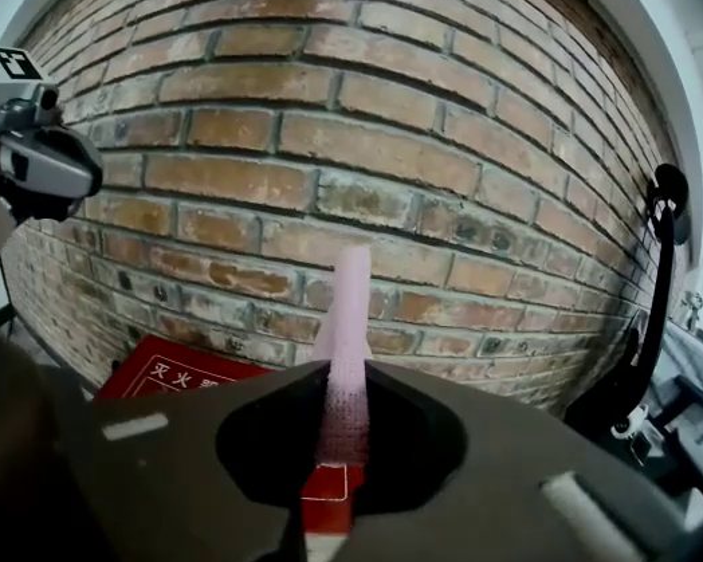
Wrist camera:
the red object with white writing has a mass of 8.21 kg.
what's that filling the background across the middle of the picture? a brick wall
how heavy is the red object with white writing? 8.21 kg
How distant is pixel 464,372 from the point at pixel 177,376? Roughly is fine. Approximately 470mm.
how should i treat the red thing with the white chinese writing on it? leave it clear and easy to reach, it looks like fire safety gear
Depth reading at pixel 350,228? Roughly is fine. I'd estimate 230mm.
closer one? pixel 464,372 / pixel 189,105 It's pixel 189,105.
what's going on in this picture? a wide-angle view past a dark gripper with a pink strip at its middle, facing a brick wall with a red object with white chinese characters below it and robotic-looking equipment off to the left.
